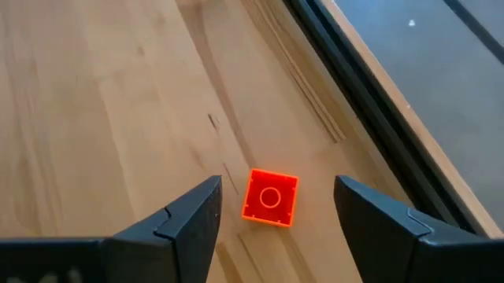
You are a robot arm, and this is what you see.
The orange-red block seen at (272, 189): nearer than 26 millimeters to the end effector's fingertips?
(A) Yes
(B) No
Answer: (B)
